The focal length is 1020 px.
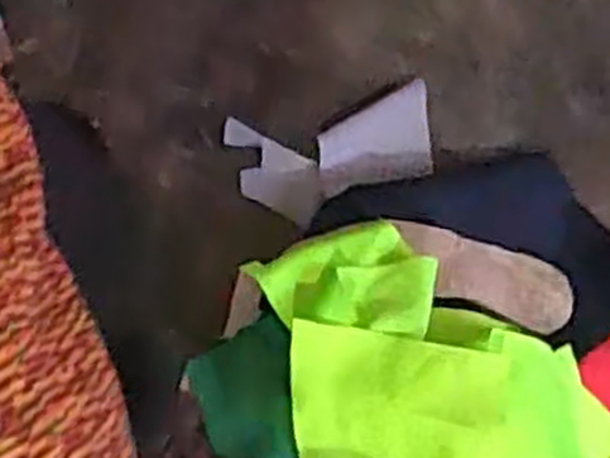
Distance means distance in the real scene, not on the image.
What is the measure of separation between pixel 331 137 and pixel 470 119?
0.403 feet

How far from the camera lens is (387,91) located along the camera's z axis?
0.843 metres

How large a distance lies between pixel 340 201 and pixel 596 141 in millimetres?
226

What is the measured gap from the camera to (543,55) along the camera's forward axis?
862 mm

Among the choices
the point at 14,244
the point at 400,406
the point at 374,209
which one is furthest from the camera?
the point at 374,209

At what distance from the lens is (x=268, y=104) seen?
32.35 inches

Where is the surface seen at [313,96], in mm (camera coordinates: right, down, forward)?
(7, -109, 833)

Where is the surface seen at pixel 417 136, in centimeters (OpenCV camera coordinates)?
(9.2, -7.6, 82.5)

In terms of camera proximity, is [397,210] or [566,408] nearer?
[566,408]

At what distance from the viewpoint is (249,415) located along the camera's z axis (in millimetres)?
685

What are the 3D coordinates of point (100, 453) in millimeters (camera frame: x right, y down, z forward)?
(-52, 57, 262)

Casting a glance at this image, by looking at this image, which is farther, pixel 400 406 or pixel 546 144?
pixel 546 144

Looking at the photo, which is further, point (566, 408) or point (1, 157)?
point (566, 408)

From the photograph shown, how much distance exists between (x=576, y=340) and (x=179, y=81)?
378 mm

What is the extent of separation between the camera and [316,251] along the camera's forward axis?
28.34 inches

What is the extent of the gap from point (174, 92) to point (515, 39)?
11.57 inches

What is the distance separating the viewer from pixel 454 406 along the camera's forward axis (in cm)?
67.3

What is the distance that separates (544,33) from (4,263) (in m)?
0.692

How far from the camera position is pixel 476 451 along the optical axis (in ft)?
2.204

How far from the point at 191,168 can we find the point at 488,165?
23.6cm

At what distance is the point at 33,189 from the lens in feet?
0.923

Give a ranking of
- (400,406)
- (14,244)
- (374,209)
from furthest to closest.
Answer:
1. (374,209)
2. (400,406)
3. (14,244)

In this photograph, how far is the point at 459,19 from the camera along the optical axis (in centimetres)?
85.2
